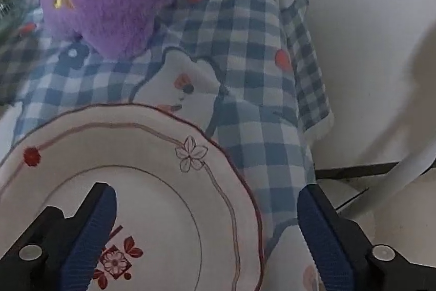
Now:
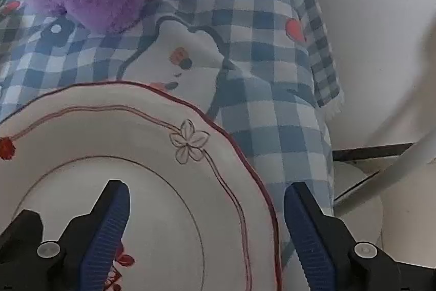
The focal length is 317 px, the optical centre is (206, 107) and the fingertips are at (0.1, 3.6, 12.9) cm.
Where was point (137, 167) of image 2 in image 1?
[145, 174]
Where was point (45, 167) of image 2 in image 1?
[67, 173]
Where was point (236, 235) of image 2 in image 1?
[228, 230]
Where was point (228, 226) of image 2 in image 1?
[221, 223]
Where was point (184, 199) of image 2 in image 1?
[185, 201]
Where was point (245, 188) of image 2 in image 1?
[236, 192]
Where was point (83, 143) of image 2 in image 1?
[101, 154]
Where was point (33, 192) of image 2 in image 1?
[56, 194]
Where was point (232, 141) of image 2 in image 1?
[226, 155]
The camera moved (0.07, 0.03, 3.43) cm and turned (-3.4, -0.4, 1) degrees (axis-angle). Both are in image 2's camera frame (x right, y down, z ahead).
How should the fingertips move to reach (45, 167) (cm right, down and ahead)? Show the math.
Match in image 1: (67, 173)
Lens distortion: too large to triangulate
Depth by eye ≈ 16.1 cm
Right of the camera ≈ -9.1 cm
Down from the camera ≈ 3.4 cm
From the fingertips = (right, down, depth) - fingertips = (-9.1, 3.4, 16.1) - (0.1, 3.6, 12.9) = (-9.2, -0.2, 3.2) cm
Between the fingers? no
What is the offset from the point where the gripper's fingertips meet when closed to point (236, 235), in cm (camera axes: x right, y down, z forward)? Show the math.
Match in image 1: (228, 230)
Lens distortion: small
Corrected for the turn = (228, 230) rotated by (3.4, 0.4, -1) degrees = (232, 208)
Shift in y = 208 - 235 = -27 px
Pixels from centre = 208 - 107 = 101 px
Depth = (focal length * move down - pixels from centre * move ahead) / shift = (317 * 0.03 - 101 * 3.43) / (-27) = (9.51 - 346.43) / (-27) = -336.92 / (-27) = 12.5 cm
Right of the camera ≈ 1.3 cm
Down from the camera ≈ 5.3 cm
From the fingertips = (right, down, depth) - fingertips = (1.3, 5.3, 12.5) - (0.1, 3.6, 12.9) = (1.2, 1.7, -0.4) cm
Between the fingers? maybe
